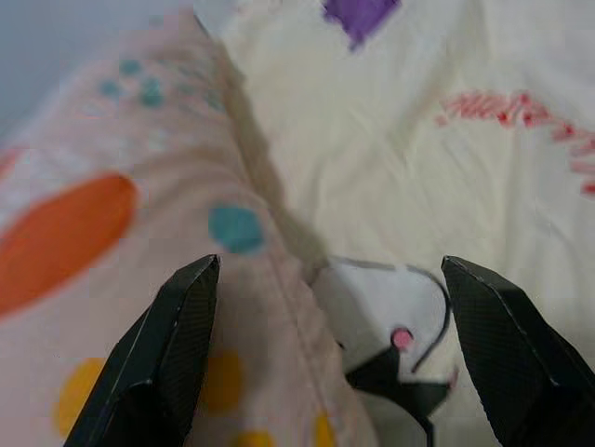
depth from camera for the cream pillow located at <437, 178>
Estimated at 233 millimetres.
What's the z-distance of pixel <337, 13> from the camera?
Estimated at 445 millimetres.
At what distance from the camera does pixel <505, 348> appear?
That's 79 millimetres.
Give the depth of pixel <474, 125> relative to the camera.
The camera is 246 millimetres from pixel <474, 125>.
Is pixel <162, 409> at less than 100 millimetres from the camera? True or false?
True
